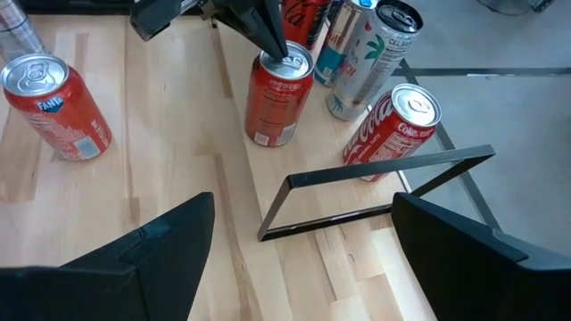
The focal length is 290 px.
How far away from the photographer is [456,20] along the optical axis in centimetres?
230.5

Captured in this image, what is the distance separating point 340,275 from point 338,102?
223 millimetres

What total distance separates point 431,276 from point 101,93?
0.469m

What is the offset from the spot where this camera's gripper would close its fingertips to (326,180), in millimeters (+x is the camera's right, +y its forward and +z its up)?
(21, 102, 2)

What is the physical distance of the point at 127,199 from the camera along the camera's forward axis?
351 mm

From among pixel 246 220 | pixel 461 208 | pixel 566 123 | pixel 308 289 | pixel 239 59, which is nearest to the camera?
pixel 308 289

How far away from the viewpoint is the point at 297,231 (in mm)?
366

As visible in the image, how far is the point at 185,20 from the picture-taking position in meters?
0.525

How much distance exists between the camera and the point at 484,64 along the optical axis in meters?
2.068

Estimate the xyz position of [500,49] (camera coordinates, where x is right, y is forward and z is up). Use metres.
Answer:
(1.672, 2.210, 0.832)

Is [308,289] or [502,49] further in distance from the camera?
[502,49]

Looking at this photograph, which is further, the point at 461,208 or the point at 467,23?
the point at 467,23

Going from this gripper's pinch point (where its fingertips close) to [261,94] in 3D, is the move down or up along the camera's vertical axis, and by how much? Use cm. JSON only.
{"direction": "up", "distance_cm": 8.1}

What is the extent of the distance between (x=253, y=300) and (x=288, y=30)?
0.348 m

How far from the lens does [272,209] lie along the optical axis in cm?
26.6

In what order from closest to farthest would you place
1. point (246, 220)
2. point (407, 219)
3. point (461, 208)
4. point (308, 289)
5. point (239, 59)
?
point (407, 219) → point (308, 289) → point (246, 220) → point (239, 59) → point (461, 208)

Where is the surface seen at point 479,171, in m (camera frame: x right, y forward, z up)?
(1.064, 1.558, -0.077)

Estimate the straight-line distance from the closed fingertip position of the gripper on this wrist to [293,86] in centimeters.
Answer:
18.8

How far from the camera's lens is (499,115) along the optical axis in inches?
71.88

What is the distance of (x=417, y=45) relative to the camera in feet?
6.646

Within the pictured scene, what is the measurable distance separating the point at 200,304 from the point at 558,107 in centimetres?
264.4

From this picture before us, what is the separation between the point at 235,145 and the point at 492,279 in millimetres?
374

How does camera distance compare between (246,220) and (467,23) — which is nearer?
(246,220)

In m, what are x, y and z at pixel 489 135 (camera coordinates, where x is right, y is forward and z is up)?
(1.231, 1.715, 0.134)

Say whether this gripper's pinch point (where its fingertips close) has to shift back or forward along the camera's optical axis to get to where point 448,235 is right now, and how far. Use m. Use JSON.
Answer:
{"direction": "back", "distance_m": 0.033}

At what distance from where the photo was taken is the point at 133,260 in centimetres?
6.0

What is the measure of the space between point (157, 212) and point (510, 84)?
8.150ft
